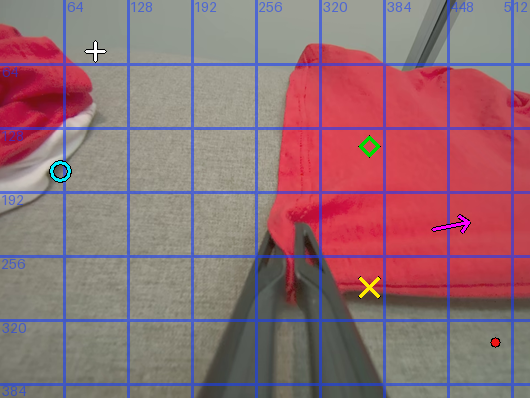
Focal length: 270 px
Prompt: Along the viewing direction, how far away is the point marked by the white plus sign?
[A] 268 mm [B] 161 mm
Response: A

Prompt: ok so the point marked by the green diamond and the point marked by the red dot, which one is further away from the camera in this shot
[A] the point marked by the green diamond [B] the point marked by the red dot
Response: A

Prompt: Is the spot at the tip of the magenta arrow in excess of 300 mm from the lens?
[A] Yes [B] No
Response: B

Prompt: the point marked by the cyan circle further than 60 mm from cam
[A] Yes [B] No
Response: A

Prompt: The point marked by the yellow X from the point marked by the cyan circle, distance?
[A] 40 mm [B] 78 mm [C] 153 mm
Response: C

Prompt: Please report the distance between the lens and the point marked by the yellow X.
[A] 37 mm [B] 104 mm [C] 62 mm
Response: B

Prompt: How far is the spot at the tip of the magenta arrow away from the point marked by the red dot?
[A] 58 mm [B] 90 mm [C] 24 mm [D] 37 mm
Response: A

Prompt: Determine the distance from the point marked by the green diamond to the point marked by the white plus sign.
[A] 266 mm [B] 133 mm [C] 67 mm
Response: A

